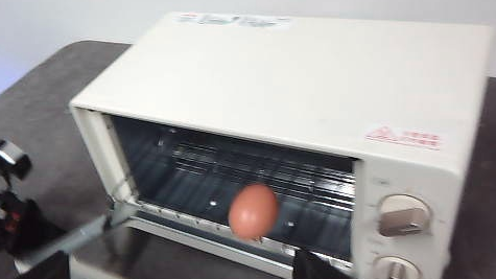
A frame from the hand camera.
Please find the distance between the toaster oven at pixel <329, 78> and the gripper's fingertips. Use millimeters.
=> 344
